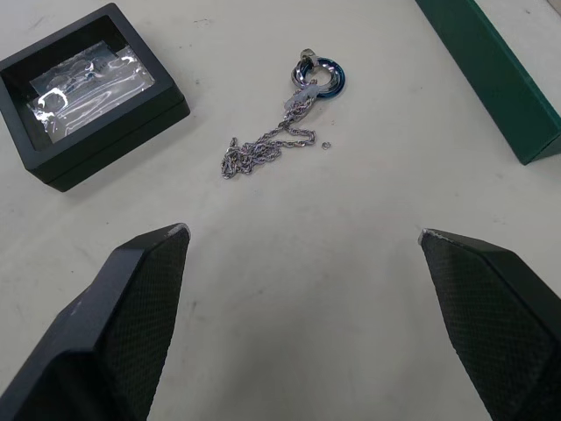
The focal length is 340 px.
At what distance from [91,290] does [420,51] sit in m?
0.163

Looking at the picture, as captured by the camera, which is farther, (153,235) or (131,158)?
(131,158)

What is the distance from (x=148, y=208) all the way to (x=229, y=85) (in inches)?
2.65

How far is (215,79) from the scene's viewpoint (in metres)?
0.160

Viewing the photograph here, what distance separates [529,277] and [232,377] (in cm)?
8.6

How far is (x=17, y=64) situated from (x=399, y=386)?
203mm

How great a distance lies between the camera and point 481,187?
128 mm

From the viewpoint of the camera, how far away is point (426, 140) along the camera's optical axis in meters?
0.138

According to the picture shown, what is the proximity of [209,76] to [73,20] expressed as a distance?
3.76 inches

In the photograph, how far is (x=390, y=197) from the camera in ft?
0.423

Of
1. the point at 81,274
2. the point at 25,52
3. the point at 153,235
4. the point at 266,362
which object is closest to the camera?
the point at 153,235

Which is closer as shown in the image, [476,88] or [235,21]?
[476,88]

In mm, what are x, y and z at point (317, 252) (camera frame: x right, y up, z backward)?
(14, -15, -123)

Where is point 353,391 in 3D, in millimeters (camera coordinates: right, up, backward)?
(22, -54, -103)

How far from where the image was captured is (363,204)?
0.129 m

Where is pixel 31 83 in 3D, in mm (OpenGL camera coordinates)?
(-117, 60, -159)

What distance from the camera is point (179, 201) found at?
138 millimetres

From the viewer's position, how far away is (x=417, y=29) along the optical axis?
16.1 centimetres

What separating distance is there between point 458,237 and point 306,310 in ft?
0.174

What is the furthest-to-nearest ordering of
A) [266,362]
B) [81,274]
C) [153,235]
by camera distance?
[81,274] > [266,362] > [153,235]

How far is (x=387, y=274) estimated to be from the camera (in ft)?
0.383

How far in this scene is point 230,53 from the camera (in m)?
0.166

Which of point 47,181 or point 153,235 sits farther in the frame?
point 47,181
